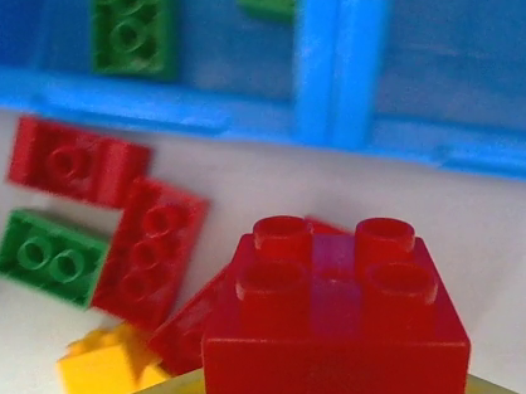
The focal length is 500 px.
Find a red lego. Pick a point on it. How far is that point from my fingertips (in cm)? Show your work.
Where the fingertips would meet: at (329, 389), depth ~ 9.4 cm
Red lego: at (337, 344), depth ~ 6.0 cm
Ahead = object depth - fingertip depth = 6.0 - 9.4 = -3.4 cm
Right of the fingertips ~ 0.1 cm
Down from the fingertips ~ -1.8 cm
Straight-line distance = sqrt(ahead**2 + right**2 + down**2) = sqrt((-3.4)**2 + 0.1**2 + (-1.8)**2) = 3.8 cm
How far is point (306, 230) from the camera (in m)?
0.075
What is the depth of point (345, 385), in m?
0.062
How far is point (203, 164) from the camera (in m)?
0.239
